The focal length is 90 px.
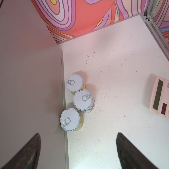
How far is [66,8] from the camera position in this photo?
47.4cm

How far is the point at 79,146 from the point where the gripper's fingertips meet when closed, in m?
0.308

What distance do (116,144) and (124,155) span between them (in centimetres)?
1.6

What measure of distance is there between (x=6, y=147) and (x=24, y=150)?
0.408 feet

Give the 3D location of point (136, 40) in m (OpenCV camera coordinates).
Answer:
(0.242, -0.197, 0.470)

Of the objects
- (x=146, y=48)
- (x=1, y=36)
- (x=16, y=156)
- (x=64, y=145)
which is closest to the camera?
(x=16, y=156)

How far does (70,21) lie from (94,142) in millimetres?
573

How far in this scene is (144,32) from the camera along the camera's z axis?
1.561 feet

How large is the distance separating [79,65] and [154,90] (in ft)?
1.059

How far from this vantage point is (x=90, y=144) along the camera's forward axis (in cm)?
34.8

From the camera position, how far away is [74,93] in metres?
0.385

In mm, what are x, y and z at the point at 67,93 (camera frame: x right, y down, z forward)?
(-83, 41, 448)

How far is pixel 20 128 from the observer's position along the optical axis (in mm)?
177

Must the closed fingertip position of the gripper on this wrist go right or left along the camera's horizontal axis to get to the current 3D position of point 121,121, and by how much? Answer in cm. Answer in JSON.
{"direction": "right", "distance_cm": 14.0}

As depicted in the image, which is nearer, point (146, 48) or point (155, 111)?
point (155, 111)

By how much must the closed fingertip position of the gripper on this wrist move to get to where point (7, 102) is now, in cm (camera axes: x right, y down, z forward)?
(-13.1, -2.0, 6.6)

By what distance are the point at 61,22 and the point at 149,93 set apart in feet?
1.766

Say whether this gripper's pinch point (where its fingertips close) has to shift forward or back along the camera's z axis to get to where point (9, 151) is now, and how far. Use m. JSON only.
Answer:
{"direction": "forward", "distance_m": 0.054}

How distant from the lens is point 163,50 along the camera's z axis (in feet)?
1.404

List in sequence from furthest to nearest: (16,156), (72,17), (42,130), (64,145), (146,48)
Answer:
1. (72,17)
2. (146,48)
3. (64,145)
4. (42,130)
5. (16,156)

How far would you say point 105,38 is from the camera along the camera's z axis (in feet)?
1.700

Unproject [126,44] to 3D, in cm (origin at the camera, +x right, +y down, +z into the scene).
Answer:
(19.8, -18.3, 47.5)

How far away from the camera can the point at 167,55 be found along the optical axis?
418 mm

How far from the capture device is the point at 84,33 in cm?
58.0

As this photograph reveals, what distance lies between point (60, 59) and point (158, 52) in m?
0.444

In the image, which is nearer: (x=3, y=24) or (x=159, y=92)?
(x=3, y=24)

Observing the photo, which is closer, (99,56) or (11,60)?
(11,60)
